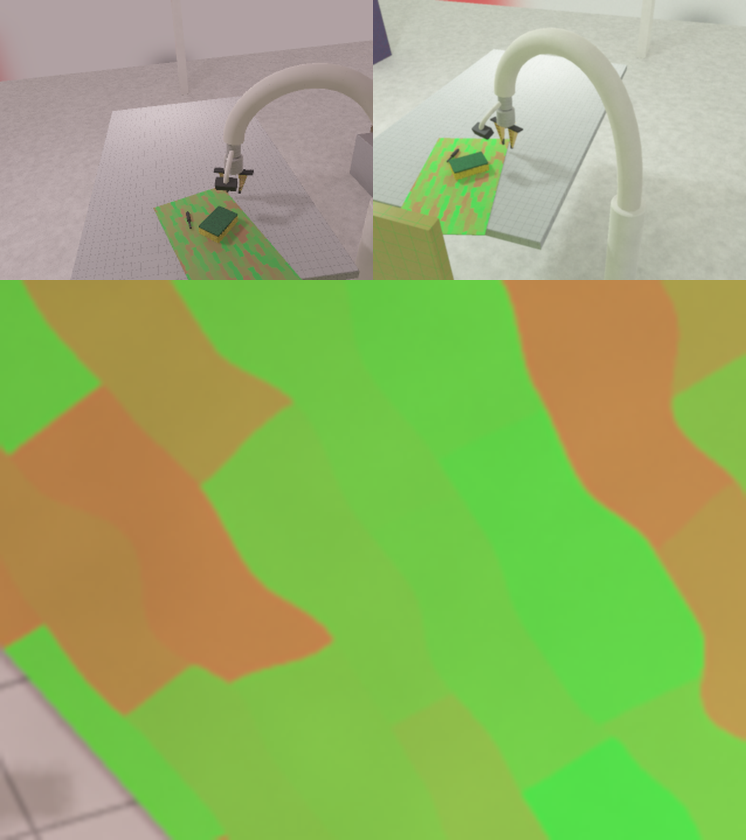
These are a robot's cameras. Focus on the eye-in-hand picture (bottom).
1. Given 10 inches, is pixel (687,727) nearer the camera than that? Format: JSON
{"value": true}
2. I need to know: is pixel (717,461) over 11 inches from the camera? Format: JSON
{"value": false}
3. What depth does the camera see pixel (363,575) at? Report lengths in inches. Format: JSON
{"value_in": 4.4}
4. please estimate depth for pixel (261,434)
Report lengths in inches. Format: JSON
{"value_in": 4.0}
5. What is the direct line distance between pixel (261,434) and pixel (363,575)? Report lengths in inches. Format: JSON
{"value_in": 0.8}
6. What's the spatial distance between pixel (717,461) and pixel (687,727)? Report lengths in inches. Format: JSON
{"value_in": 1.4}
